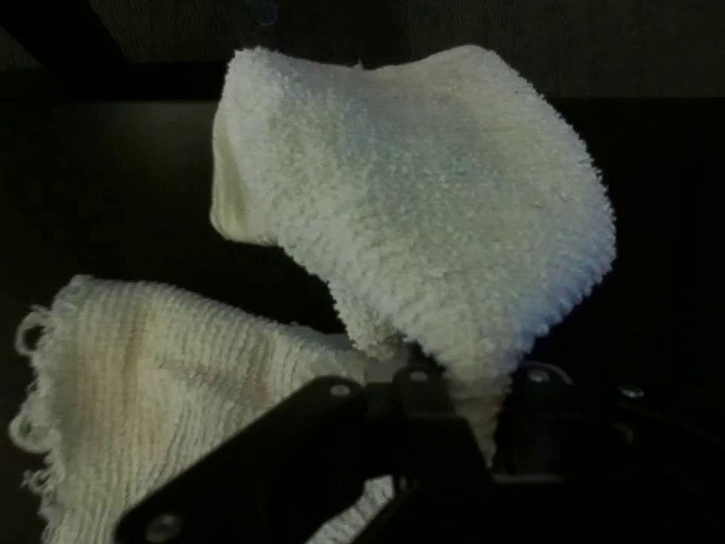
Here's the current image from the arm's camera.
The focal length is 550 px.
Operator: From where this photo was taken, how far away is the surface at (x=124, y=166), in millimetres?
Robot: In camera coordinates, the surface at (x=124, y=166) has a depth of 245 mm.
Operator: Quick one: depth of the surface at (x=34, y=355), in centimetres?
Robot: From the lens, the surface at (x=34, y=355) is about 21.7 cm away.
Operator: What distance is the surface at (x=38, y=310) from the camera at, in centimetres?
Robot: The surface at (x=38, y=310) is at a depth of 23.5 cm.
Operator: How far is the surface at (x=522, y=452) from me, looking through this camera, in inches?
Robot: Measured from the camera, the surface at (x=522, y=452) is 4.7 in away.
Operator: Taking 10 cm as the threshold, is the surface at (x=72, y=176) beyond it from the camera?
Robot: Yes
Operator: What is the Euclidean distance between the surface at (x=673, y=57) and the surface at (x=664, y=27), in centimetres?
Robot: Measured in 3D, the distance from the surface at (x=673, y=57) to the surface at (x=664, y=27) is 5.7 cm.
